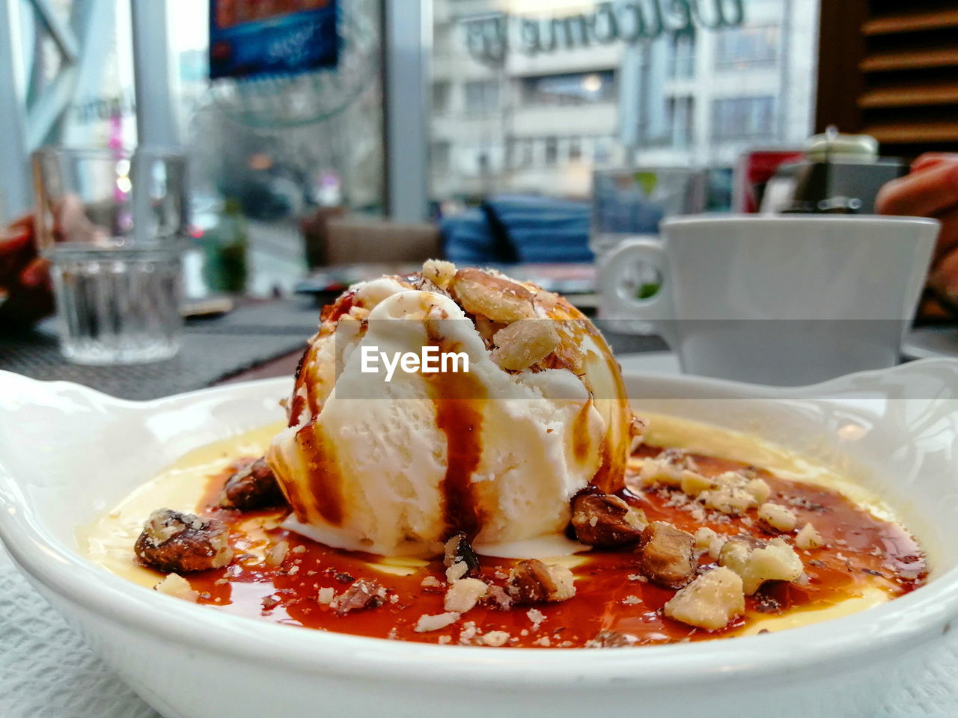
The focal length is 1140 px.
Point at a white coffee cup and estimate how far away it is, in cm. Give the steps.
Location: (778, 292)
Endpoints: (605, 295), (922, 286)
Span in pixels = √((922 - 605)² + (295 - 286)²) = 317 px
Physical span ≈ 10.6 cm
Distance = focal length × physical span / span in pixels = 1140 × 10.6 / 317 = 38.1 cm
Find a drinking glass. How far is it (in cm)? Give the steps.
Location: (113, 249)
Endpoints: (102, 149), (126, 362)
Span in pixels = √((126 - 102)² + (362 - 149)²) = 214 px
Physical span ≈ 9.2 cm
Distance = focal length × physical span / span in pixels = 1140 × 9.2 / 214 = 49.0 cm
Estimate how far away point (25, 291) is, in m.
0.526
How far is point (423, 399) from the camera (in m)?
0.256
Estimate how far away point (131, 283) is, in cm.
50.0
